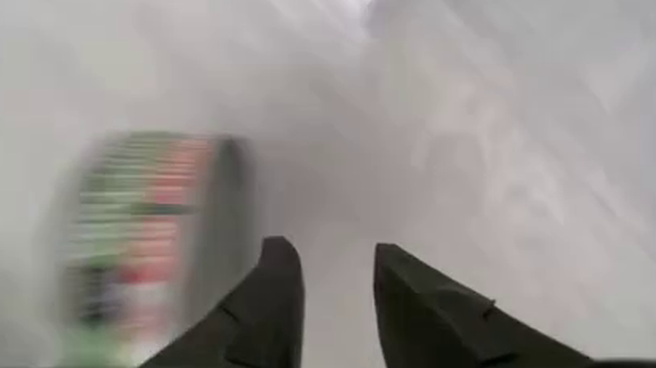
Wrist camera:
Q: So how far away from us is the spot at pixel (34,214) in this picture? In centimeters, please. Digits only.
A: 20.9
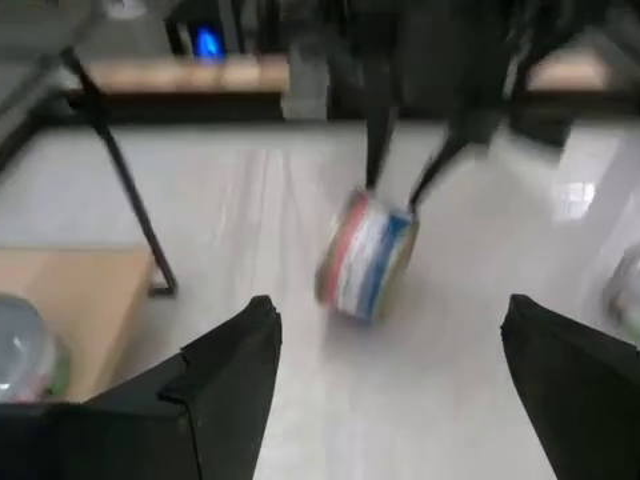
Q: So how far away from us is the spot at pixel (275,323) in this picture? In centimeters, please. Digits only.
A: 9.6
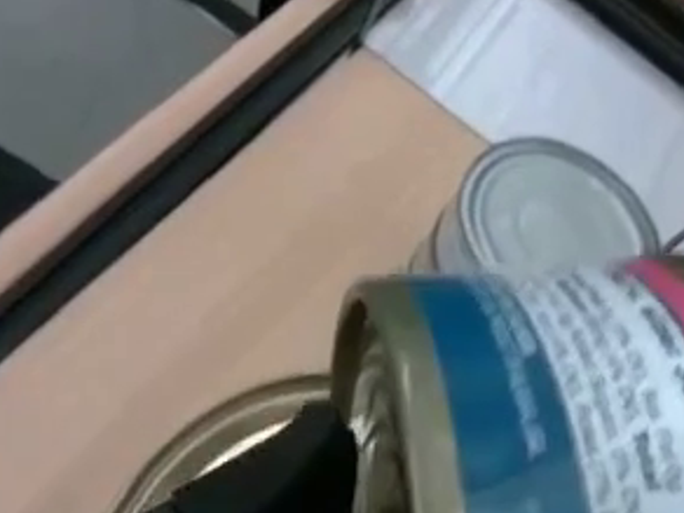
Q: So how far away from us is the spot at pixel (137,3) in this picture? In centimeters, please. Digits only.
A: 145.6
